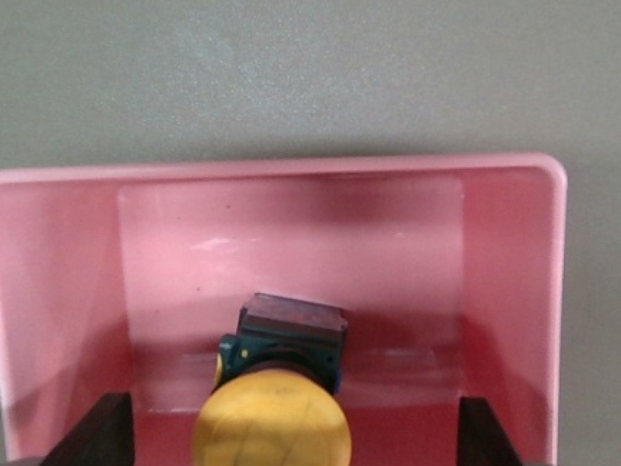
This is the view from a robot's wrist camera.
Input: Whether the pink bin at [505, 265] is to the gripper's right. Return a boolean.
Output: true
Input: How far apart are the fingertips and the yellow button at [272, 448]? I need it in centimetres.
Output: about 3.5 centimetres
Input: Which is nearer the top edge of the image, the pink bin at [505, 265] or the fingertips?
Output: the pink bin at [505, 265]
